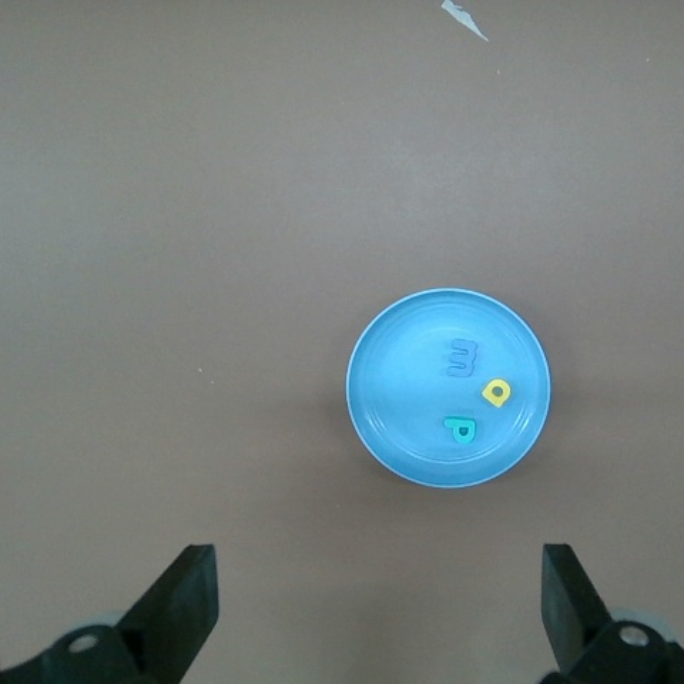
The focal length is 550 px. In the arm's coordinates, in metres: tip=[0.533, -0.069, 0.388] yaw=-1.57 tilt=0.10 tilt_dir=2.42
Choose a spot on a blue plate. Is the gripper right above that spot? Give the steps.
Blue plate: pixel (448, 381)
Going straight down, the gripper lands at: (433, 345)
Error right in the picture ≈ 0.014 m
Error up in the picture ≈ -0.036 m
Picture right, in the arm's axes = (cos(yaw), sin(yaw)) = (cos(-1.57), sin(-1.57)) = (0.001, -1.000)
Picture up, in the arm's axes = (-sin(yaw), cos(yaw)) = (1.000, 0.001)
Move = error right × picture right + error up × picture up = 0.014 × (0.001, -1.000) + (-0.036) × (1.000, 0.001) = (-0.036, -0.014) m
Goal = tip + move = (0.533, -0.069) + (-0.036, -0.014) = (0.497, -0.083) m
Length of the move = √((-0.036)² + (-0.014)²) = 0.039 m
Lined up (within 0.02 m)? 0.039 ≥ 0.02, so no
